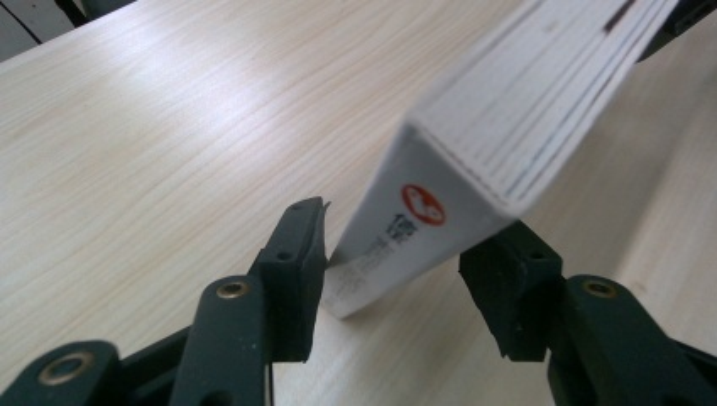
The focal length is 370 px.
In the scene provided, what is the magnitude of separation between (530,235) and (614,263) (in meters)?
0.106

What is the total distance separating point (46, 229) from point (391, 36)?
250mm

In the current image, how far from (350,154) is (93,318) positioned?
145mm

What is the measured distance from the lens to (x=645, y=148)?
19.1 centimetres

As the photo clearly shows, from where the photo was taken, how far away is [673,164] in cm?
18.3

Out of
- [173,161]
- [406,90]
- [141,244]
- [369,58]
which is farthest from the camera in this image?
[369,58]

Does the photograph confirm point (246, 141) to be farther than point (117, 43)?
No

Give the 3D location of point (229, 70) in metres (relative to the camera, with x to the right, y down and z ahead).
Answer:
(-0.093, -0.096, 0.266)

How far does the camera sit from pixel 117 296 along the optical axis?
166mm

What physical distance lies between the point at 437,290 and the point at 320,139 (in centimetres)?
11.0

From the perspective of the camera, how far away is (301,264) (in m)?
0.075

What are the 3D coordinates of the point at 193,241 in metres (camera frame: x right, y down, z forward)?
(-0.081, 0.019, 0.181)

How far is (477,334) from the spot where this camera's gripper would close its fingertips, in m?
0.066

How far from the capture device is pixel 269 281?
0.074m

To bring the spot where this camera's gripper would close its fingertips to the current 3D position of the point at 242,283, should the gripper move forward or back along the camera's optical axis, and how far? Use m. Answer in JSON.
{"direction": "back", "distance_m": 0.041}

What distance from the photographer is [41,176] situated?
8.54 inches

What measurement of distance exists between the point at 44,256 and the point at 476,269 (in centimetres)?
20.8

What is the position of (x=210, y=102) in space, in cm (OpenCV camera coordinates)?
(-9.8, -6.7, 24.5)

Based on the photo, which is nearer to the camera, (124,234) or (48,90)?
(124,234)

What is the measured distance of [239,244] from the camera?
17.7 centimetres

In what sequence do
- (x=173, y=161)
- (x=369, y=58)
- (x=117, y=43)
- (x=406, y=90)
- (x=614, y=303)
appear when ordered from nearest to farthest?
(x=614, y=303) < (x=173, y=161) < (x=406, y=90) < (x=369, y=58) < (x=117, y=43)

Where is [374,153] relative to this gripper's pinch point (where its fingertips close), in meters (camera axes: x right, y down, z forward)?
(-0.001, -0.034, 0.092)

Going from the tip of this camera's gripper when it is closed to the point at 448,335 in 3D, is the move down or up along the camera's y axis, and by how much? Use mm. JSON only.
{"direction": "down", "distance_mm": 46}

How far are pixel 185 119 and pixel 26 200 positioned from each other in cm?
9.8

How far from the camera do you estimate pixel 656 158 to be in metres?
0.187

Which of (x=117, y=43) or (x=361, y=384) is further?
(x=117, y=43)

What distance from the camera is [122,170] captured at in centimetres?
21.5
